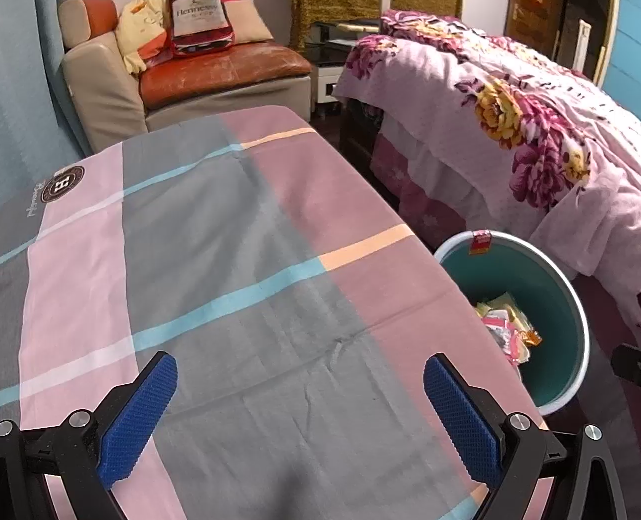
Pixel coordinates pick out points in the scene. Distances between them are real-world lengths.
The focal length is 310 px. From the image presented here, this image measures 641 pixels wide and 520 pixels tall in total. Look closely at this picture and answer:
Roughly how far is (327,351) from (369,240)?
109mm

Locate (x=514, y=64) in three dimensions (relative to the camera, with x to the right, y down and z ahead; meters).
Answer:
(0.468, -0.464, 0.505)

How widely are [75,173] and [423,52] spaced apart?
0.712 m

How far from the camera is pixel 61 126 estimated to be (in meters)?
0.707

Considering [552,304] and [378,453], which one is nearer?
[378,453]

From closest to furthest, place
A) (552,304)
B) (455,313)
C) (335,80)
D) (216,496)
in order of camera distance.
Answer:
(216,496) < (455,313) < (552,304) < (335,80)

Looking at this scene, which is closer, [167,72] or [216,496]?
[216,496]

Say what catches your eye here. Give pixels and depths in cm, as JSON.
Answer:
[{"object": "armchair", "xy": [227, 72], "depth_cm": 92.4}, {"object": "round dark logo", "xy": [65, 183], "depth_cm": 32.8}, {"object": "bottle-shaped hennessy cushion", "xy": [200, 17], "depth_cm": 93.1}, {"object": "table", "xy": [216, 257], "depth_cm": 24.2}]

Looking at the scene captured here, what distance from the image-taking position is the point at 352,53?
0.685m

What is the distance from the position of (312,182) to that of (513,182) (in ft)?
1.062

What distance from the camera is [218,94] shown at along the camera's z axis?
93.3 centimetres

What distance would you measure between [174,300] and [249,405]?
0.102 metres

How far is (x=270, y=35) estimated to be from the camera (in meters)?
1.166

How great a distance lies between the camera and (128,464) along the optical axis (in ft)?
0.190

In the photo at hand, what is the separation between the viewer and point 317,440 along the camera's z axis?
0.157 m

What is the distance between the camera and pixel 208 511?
0.402ft

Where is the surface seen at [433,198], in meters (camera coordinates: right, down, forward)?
(0.241, -0.132, 0.613)

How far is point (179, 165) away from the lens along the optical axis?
0.332 meters
